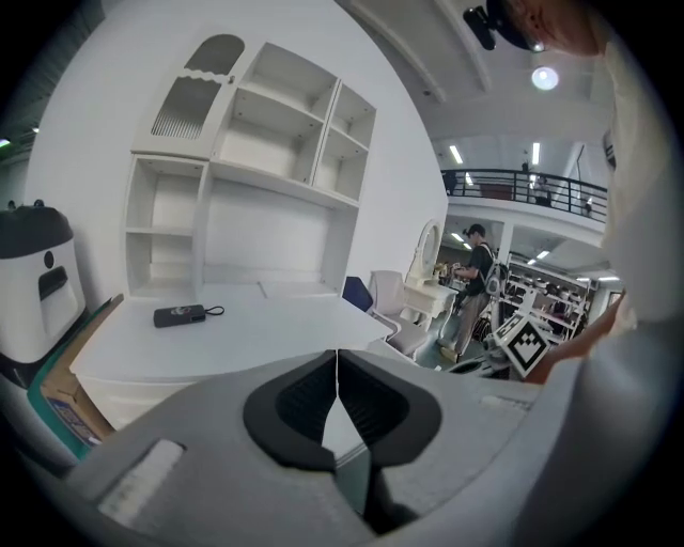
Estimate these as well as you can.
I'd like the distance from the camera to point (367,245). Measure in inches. Approx. 50.9 in.
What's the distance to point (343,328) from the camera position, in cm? Approx. 59.6 cm.
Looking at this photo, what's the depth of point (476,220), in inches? Approx. 150.9 in.
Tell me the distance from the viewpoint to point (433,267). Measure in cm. Approx. 226.1 cm.
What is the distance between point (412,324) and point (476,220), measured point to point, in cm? Approx. 453.4 cm.
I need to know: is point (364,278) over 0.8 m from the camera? Yep.
